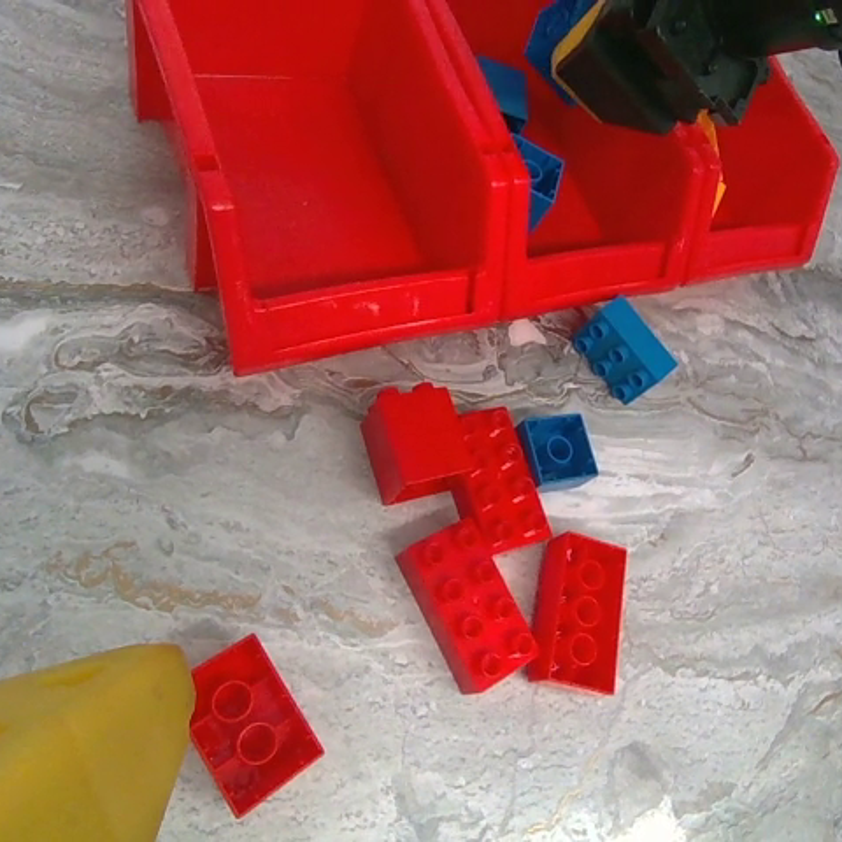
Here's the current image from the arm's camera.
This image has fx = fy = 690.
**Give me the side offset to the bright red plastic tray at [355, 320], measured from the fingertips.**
Left: 7.2 centimetres

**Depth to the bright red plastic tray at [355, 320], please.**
28.1 centimetres

